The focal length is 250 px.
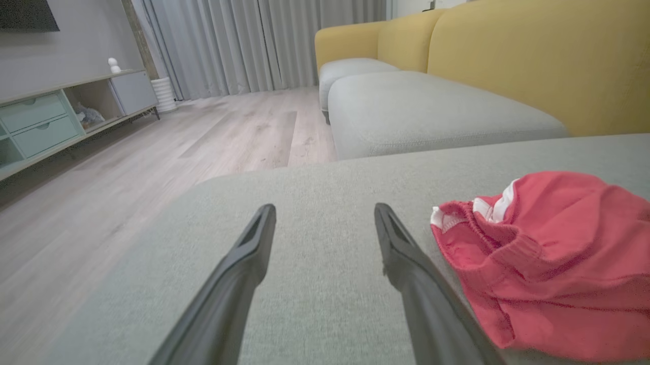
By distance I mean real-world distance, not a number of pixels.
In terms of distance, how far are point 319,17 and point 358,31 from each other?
0.92 metres

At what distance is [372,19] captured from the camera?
10.327 feet

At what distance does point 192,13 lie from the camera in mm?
2971

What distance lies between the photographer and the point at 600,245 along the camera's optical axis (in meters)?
0.15

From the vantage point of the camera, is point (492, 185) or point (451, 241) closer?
point (451, 241)

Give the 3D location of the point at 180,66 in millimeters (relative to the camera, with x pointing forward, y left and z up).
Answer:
(3247, 1921, 1690)

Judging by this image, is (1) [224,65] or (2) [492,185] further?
(1) [224,65]

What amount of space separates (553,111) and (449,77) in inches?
26.42

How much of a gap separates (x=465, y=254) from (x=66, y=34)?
3092mm

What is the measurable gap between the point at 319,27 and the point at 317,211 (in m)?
3.57

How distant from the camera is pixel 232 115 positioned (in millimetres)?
2397

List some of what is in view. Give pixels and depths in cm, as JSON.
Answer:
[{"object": "folded red garment", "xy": [553, 263], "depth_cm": 14.9}]

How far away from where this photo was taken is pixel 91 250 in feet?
2.88

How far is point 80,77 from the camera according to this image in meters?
2.00

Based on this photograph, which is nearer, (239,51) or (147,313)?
(147,313)

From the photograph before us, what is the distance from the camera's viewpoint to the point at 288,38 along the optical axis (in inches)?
125.52

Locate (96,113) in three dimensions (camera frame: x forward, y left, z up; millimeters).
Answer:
(1966, 1880, 658)

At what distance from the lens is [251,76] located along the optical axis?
11.090ft
